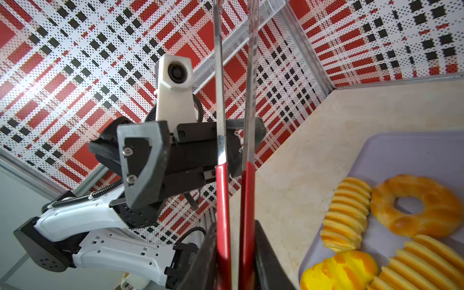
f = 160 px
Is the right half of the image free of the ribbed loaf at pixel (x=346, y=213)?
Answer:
no
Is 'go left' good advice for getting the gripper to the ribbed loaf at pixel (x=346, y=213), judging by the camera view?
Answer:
no
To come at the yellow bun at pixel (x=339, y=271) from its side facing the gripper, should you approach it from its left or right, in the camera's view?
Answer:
left
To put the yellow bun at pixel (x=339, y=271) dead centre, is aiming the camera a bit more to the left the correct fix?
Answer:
no
